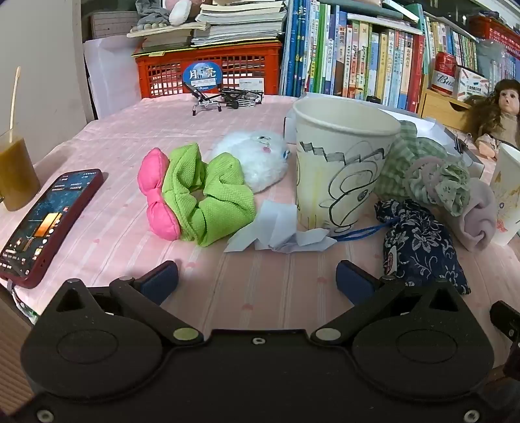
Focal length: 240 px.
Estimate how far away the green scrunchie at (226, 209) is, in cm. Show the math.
Physical size ≈ 7.0 cm
Edge pixels: (186, 145), (225, 236)
Size in the image = √((225 - 186)² + (236 - 145)²) = 99 px
Distance = focal length × physical size / size in the image = 240 × 7.0 / 99 = 17.0 cm
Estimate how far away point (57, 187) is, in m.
0.214
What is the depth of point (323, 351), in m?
0.054
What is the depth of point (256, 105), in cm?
47.4
